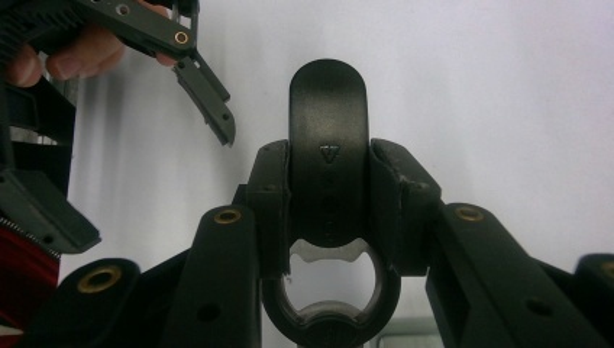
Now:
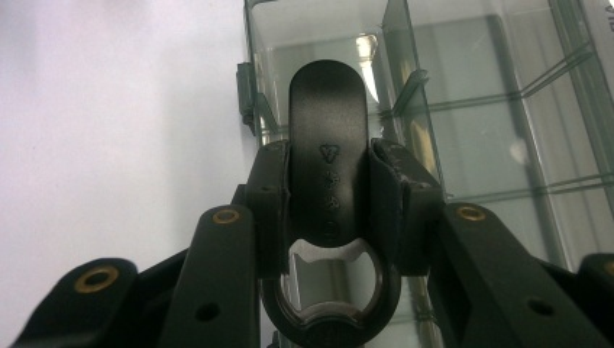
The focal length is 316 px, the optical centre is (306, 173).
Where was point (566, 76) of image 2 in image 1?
out of view
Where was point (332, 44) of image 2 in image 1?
hidden
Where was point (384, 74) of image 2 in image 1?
out of view
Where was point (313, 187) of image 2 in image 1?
moved
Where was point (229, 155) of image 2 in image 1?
out of view
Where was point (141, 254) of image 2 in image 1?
out of view
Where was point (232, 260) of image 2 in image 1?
on the gripper
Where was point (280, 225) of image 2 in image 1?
on the gripper
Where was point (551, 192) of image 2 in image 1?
out of view
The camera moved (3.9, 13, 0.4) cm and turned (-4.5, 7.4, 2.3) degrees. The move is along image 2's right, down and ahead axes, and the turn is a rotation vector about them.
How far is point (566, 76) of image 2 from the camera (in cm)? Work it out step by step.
In image 1: out of view, so can't triangulate
Depth ~ 15.5 cm
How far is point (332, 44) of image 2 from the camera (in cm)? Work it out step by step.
In image 1: hidden, so can't triangulate
Depth ~ 16.9 cm
